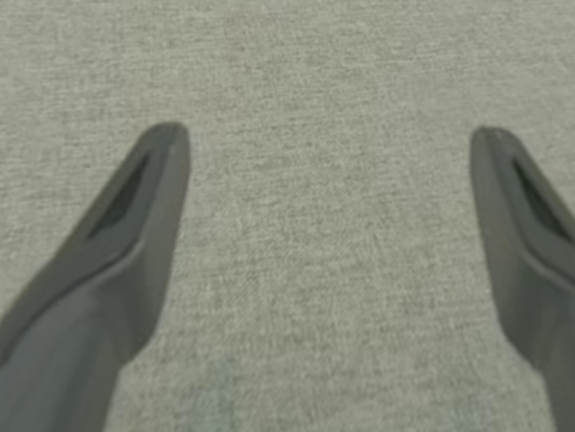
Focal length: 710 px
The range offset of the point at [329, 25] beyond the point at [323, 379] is 3 in.
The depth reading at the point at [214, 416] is 5 in.
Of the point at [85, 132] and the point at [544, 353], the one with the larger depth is the point at [85, 132].
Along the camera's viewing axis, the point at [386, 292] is 6 in out.
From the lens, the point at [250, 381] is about 6 in away.
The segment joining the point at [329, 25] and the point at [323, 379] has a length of 5 in.
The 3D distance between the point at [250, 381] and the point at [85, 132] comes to 3 in.
